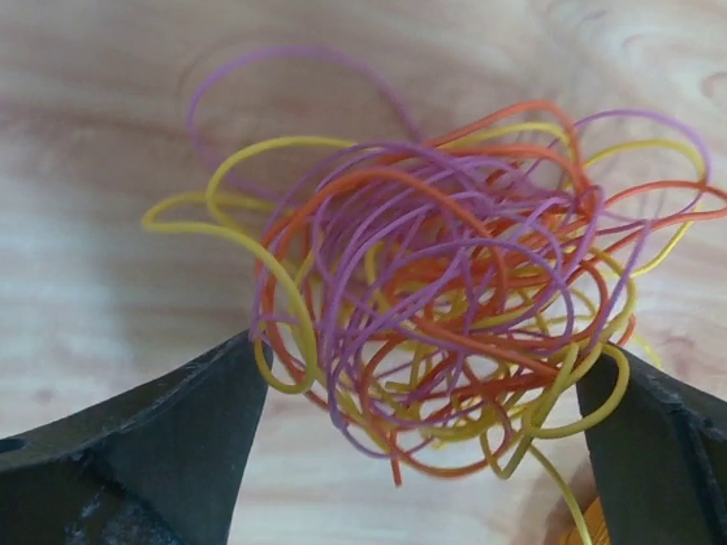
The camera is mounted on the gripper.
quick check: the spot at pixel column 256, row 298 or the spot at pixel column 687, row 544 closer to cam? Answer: The spot at pixel column 687, row 544.
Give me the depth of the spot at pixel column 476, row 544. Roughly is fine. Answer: Around 0.21 m.
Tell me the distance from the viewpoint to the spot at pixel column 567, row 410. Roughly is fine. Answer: Around 0.20 m.
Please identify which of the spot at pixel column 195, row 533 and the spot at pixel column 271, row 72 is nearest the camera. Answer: The spot at pixel column 195, row 533.
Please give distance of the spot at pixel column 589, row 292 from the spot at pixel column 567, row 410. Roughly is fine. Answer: Around 0.05 m.
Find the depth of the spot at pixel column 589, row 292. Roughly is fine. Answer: Around 0.17 m.
